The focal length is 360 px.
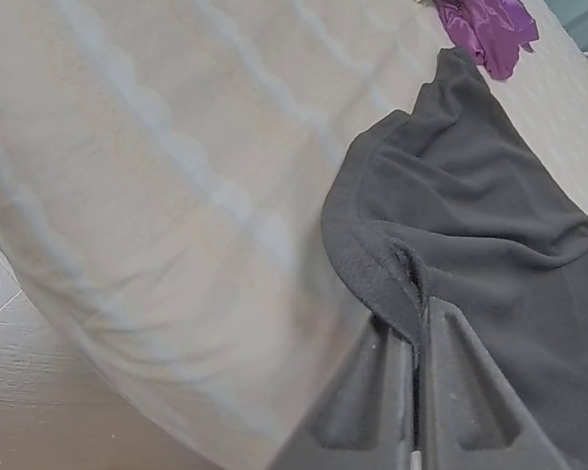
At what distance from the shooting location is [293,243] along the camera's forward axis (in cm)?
19.8

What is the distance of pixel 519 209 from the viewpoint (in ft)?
1.033

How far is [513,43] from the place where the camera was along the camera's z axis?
359 millimetres

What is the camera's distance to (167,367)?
17.8cm

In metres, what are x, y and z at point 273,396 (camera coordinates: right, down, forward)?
(-0.012, 0.077, 0.182)

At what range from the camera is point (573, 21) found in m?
1.088

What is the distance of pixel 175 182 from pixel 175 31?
0.293ft

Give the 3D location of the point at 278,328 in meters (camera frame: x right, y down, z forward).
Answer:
(-0.008, 0.045, 0.186)

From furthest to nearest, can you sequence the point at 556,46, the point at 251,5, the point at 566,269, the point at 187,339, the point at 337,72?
the point at 556,46 > the point at 566,269 > the point at 337,72 > the point at 251,5 > the point at 187,339

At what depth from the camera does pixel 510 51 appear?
0.365 meters

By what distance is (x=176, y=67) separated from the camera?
18.7 cm

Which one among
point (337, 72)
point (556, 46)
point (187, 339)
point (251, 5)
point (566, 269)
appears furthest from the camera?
point (556, 46)

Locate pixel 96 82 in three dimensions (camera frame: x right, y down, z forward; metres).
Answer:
(-0.099, -0.065, 0.164)

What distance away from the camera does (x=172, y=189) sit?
176 mm

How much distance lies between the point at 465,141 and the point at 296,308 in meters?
0.224

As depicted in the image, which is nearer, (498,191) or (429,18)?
(498,191)

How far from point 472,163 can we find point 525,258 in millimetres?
101

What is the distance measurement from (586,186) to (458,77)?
0.374 metres

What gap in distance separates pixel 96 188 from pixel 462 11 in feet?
1.403

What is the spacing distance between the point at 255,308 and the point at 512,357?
0.183 meters

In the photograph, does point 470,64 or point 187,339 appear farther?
point 470,64

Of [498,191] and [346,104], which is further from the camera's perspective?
[498,191]

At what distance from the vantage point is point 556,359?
0.879 feet
